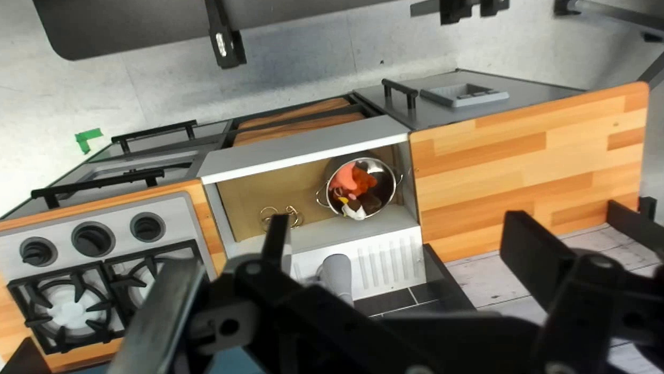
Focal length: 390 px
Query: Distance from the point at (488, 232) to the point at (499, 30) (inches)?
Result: 29.9 inches
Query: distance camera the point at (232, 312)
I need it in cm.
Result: 10.1 centimeters
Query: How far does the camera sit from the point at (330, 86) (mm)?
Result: 1152 millimeters
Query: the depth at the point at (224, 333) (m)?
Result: 0.103 meters
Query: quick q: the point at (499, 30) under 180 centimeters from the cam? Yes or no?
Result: yes
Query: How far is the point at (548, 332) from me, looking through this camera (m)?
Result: 0.077 meters
